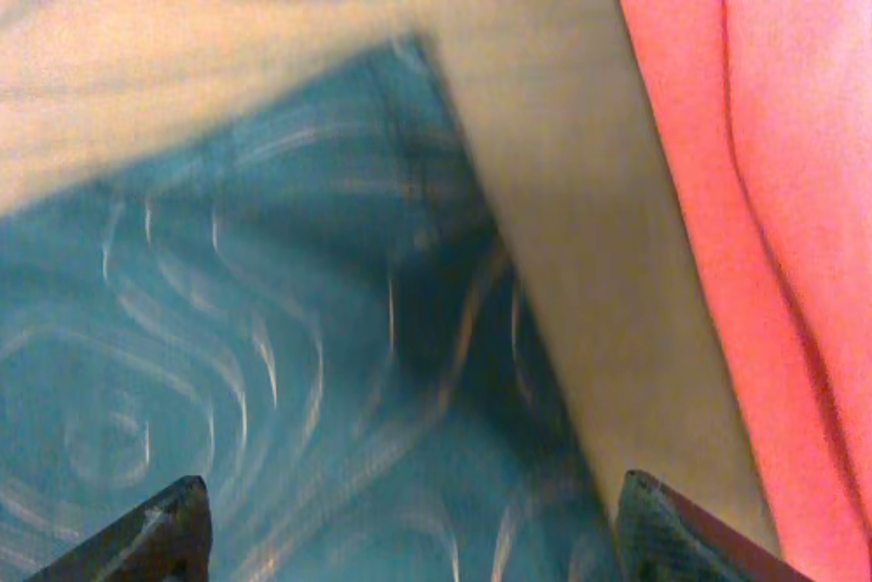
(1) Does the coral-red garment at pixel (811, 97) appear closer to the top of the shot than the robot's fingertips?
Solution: Yes
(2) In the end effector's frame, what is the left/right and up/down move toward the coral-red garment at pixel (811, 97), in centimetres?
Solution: Right: 10.8 centimetres; up: 6.1 centimetres
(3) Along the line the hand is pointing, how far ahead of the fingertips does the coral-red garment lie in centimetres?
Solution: Around 9.1 centimetres
